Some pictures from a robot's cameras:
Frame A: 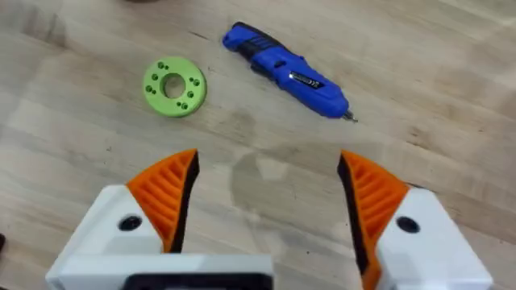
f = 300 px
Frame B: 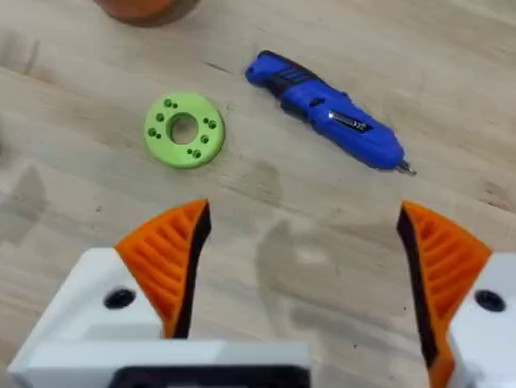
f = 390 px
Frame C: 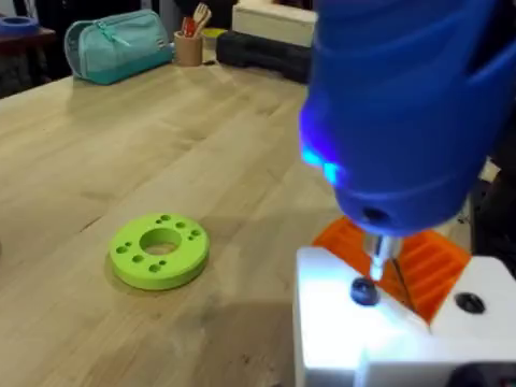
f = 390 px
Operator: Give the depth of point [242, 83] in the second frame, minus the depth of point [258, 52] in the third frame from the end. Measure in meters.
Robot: 0.065 meters
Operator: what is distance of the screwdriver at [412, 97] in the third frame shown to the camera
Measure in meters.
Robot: 0.093 meters
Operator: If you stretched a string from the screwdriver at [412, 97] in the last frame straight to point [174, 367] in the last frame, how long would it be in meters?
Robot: 0.268 meters
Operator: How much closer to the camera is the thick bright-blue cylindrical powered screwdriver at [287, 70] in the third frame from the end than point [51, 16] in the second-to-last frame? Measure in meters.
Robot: 0.096 meters
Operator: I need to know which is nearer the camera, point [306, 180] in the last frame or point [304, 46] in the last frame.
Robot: point [306, 180] in the last frame
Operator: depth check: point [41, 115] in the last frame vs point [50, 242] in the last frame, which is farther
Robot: point [41, 115] in the last frame
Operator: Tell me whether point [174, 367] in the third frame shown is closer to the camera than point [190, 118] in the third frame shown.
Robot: yes
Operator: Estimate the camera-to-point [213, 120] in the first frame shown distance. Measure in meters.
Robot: 0.443 meters
